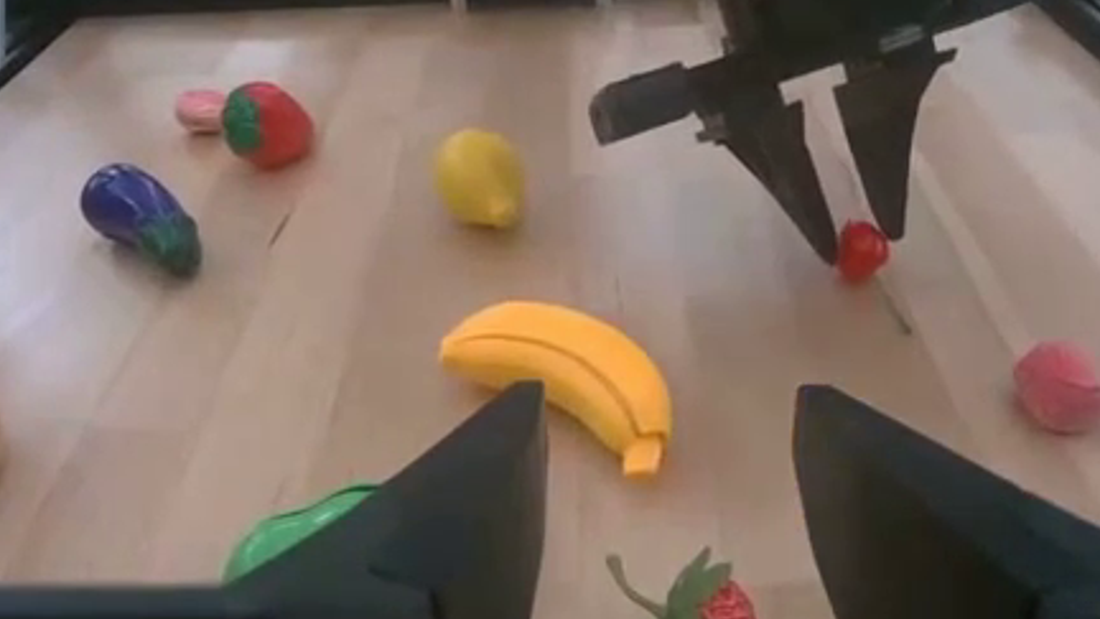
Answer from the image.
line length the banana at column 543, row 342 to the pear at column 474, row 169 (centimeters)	12
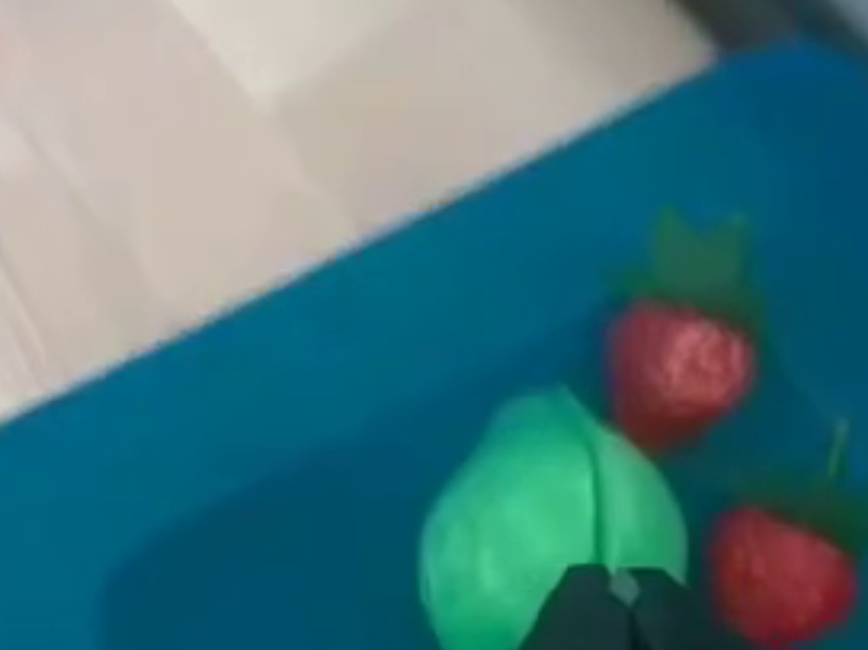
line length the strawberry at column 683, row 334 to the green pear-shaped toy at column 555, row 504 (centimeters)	5
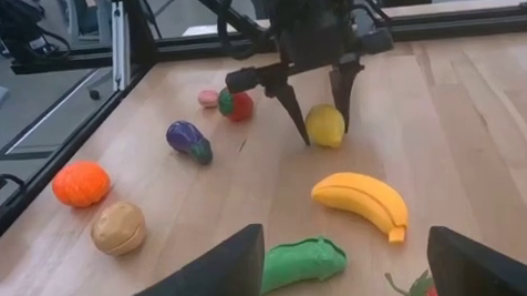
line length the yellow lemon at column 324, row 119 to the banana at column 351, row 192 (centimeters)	12
